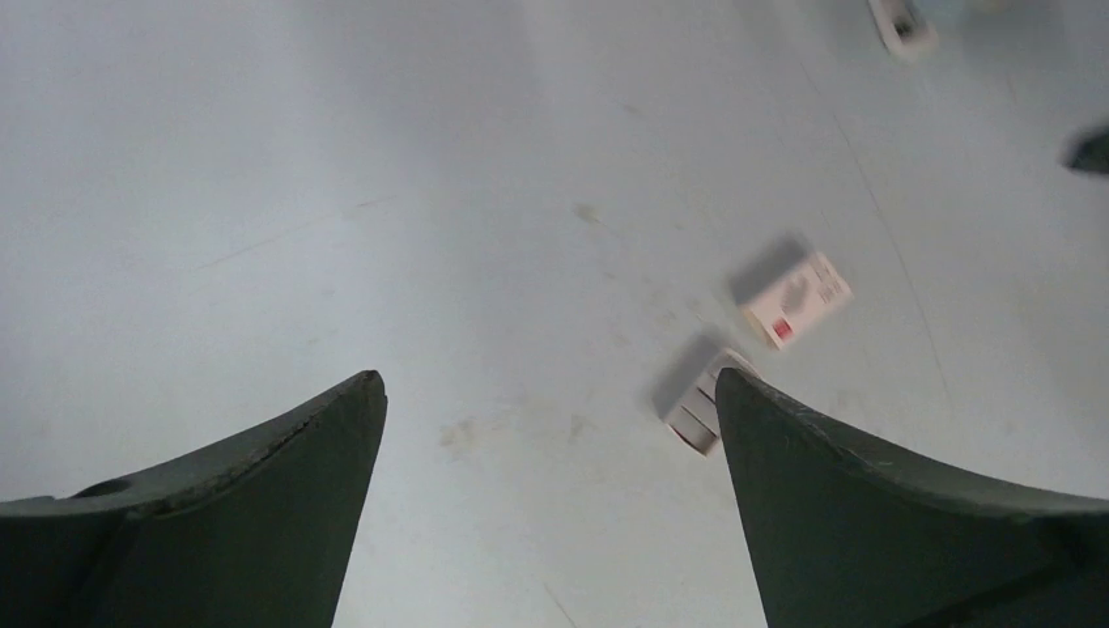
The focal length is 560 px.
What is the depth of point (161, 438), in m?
0.310
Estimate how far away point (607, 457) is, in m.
0.317
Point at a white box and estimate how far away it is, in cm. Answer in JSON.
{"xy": [806, 295], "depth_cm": 31.4}
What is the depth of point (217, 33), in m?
0.340
